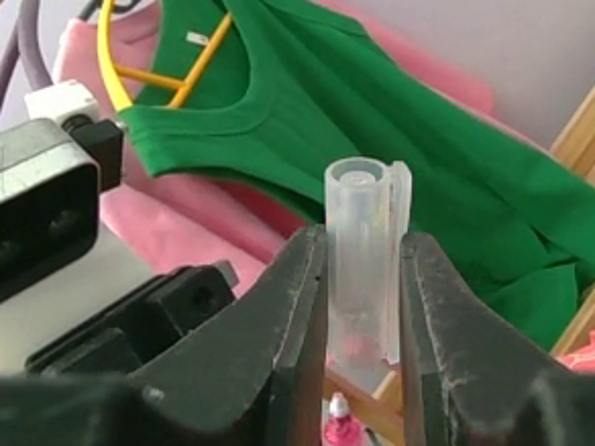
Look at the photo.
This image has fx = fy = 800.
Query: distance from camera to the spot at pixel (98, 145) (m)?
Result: 0.235 m
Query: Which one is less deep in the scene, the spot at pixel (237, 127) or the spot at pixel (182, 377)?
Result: the spot at pixel (182, 377)
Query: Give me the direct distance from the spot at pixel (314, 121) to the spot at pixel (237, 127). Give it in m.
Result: 0.098 m
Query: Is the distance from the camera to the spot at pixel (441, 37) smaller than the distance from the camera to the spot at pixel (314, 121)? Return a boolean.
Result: false
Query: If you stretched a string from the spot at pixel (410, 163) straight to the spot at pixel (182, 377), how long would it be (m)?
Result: 0.630 m
